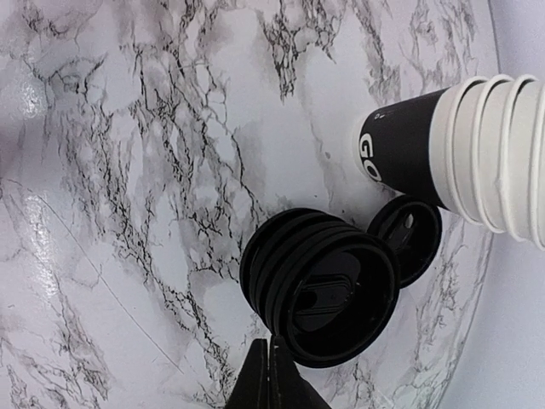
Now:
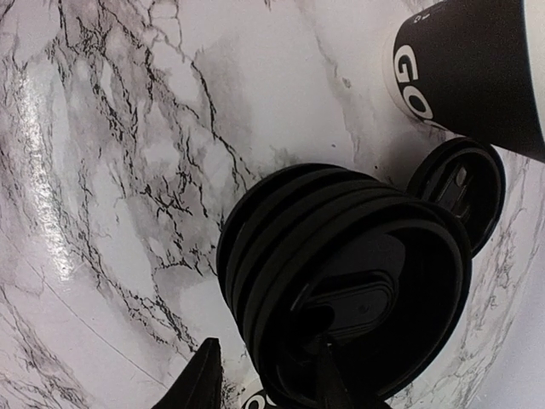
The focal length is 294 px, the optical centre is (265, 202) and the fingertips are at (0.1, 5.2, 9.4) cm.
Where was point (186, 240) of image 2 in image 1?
[215, 252]
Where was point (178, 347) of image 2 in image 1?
[196, 333]
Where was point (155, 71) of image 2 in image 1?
[208, 138]
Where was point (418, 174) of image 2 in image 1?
[376, 218]
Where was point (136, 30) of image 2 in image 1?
[197, 107]
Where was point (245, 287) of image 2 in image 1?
[267, 282]
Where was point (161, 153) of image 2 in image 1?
[206, 193]
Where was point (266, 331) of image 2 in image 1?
[282, 307]
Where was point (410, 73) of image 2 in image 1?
[368, 152]
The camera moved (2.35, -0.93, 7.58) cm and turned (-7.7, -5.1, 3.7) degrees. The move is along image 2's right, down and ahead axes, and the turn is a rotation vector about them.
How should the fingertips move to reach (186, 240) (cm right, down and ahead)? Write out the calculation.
Same point in image 1: (215, 252)
Lens distortion: small
Without the rotation = (215, 252) rotated by (7.7, 5.1, -3.7) degrees = (244, 214)
Disparity in x = 244 − 186 = 58 px
Pixels from centre = 244 − 265 = -21 px
Depth = (focal length × move right − pixels from centre × move ahead) / disparity = (294 × 2.35 − (-21) × 7.58) / 58 = (690.9 − (-159.18)) / 58 = 850.08 / 58 = 14.7 cm
Right of the camera ≈ -4.1 cm
Down from the camera ≈ 2.0 cm
From the fingertips = (right, down, depth) − fingertips = (-4.1, 2.0, 14.7) − (0.1, 5.2, 9.4) = (-4.2, -3.2, 5.3) cm
Between the fingers? no
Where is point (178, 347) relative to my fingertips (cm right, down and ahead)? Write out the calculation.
Same point in image 1: (196, 333)
Lens distortion: significant, but it mostly cancels in the depth
Without the rotation = (196, 333) rotated by (7.7, 5.1, -3.7) degrees = (233, 290)
Disparity in y = 290 − 347 = -57 px
Pixels from centre = 290 − 202 = 88 px
Depth = (focal length × move down − pixels from centre × move ahead) / disparity = (294 × (-0.93) − 88 × 7.58) / (-57) = (-273.42 − 667.04) / (-57) = -940.46 / (-57) = 16.5 cm
Right of the camera ≈ -5.5 cm
Down from the camera ≈ 9.1 cm
From the fingertips = (right, down, depth) − fingertips = (-5.5, 9.1, 16.5) − (0.1, 5.2, 9.4) = (-5.6, 3.9, 7.1) cm
Between the fingers? no
